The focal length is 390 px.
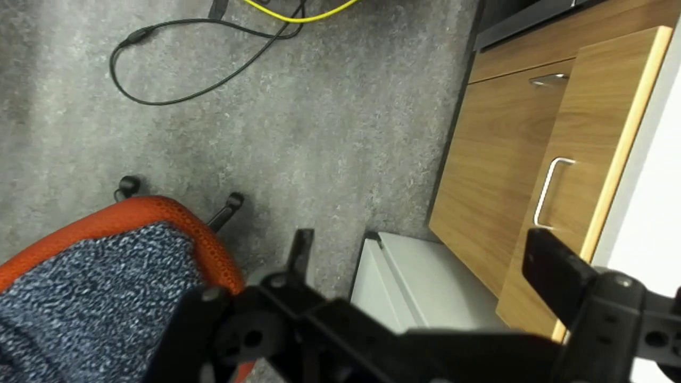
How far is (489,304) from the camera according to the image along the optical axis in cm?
94.0

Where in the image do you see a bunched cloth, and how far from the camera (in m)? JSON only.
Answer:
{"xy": [106, 298], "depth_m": 0.769}

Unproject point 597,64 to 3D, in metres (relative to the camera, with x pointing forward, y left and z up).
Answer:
(0.559, -0.366, 0.183)

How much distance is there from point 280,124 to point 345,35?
36.1cm

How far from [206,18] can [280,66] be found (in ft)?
0.899

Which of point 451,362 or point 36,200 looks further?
point 36,200

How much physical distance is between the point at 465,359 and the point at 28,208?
1727 millimetres

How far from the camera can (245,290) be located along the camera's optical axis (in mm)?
120

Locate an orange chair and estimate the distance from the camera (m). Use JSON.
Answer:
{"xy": [123, 215], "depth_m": 0.807}

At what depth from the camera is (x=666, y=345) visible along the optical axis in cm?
11.2

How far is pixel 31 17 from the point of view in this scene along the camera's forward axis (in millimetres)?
1264

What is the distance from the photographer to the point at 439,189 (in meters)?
1.256

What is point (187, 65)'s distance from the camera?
1.280 meters

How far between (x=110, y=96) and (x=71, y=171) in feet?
0.997

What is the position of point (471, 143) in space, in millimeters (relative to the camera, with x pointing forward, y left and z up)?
(1061, -352, 133)

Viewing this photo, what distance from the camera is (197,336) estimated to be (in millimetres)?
92

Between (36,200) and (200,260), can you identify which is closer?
(200,260)

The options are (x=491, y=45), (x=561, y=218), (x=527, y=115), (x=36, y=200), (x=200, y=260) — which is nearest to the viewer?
(x=561, y=218)

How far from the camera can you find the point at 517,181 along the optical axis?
0.778 meters
